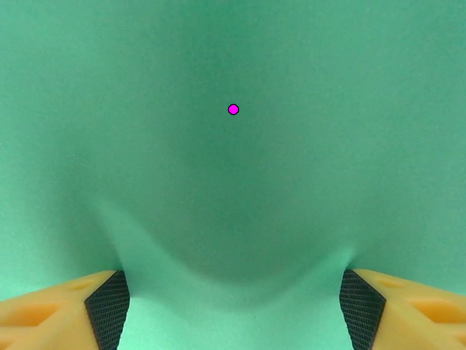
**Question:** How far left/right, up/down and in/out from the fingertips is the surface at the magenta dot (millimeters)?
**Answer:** 1 mm to the left; 57 mm up; 1 mm back

